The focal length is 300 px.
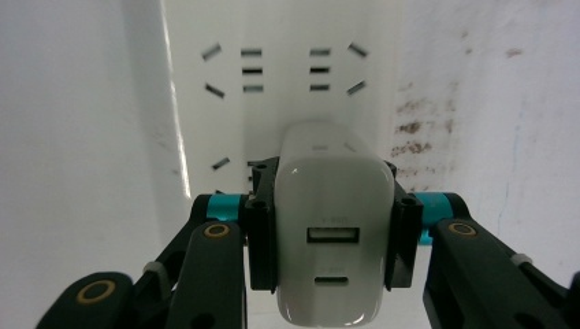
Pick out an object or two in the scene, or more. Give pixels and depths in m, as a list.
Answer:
- white USB charger [335,226]: 0.074 m

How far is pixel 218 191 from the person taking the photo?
0.122 metres

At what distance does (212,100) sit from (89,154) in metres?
0.076

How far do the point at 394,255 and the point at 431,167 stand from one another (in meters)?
0.095

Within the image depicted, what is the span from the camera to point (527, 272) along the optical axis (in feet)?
0.203

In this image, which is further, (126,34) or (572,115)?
(572,115)

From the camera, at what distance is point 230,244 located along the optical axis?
6.5 centimetres

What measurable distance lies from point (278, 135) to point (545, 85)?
14.1 cm

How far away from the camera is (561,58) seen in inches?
5.74

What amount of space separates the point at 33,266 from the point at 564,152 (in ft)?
0.960

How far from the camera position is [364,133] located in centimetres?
11.9

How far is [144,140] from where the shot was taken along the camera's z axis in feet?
0.463

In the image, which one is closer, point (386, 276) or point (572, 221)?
point (386, 276)

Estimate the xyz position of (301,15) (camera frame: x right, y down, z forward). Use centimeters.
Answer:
(0.4, -5.2, 10.4)

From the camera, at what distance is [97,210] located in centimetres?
15.0

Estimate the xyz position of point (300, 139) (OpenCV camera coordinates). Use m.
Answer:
(0.003, -0.007, 0.083)

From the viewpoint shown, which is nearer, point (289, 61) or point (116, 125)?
point (289, 61)

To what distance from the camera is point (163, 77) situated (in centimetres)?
13.3
